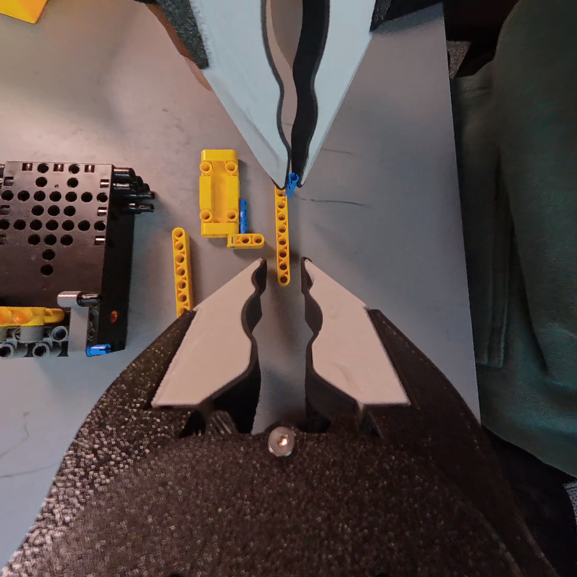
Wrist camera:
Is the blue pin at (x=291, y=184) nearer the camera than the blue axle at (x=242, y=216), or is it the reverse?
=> the blue pin
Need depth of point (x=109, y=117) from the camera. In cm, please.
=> around 16.3 centimeters
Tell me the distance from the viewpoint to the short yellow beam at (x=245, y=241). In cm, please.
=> around 15.7 centimeters
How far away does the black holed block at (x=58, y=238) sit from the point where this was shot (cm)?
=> around 12.8 centimeters
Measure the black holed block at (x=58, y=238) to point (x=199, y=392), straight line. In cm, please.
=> around 12.8 centimeters
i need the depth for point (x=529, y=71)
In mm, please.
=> around 134 millimeters
